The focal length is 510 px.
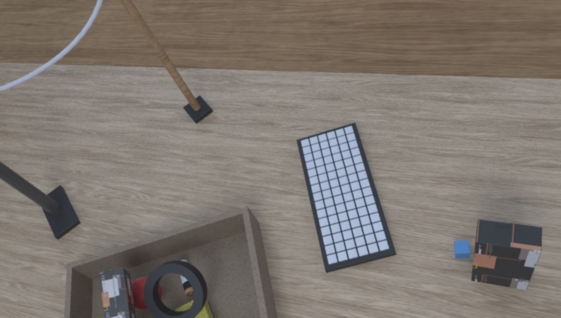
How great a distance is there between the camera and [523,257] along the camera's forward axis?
72.1cm

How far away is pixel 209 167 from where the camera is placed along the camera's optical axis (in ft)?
3.715

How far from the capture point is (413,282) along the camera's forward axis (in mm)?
881

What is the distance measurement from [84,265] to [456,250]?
0.699 meters

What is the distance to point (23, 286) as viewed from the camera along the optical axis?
3.608 ft

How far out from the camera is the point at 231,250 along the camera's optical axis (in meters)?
1.006

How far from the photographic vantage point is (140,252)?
100.5cm

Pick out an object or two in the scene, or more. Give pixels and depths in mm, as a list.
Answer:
- keyboard [344, 199]: 985 mm
- cube [462, 249]: 865 mm
- box [505, 253]: 726 mm

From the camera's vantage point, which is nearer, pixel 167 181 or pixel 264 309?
pixel 264 309

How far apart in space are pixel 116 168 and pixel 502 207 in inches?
33.09

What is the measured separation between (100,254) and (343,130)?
0.545 meters

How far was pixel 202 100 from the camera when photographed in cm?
122.7

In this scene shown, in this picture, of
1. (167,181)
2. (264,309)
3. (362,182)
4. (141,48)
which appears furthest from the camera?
(141,48)

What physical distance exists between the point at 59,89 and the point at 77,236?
494mm

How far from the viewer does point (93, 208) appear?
3.810 feet

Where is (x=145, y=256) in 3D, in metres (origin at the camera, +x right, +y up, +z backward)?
(-0.270, -0.194, -1.020)

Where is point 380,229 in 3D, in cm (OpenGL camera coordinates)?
(18.3, -12.8, -93.0)

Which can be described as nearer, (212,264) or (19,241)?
(212,264)
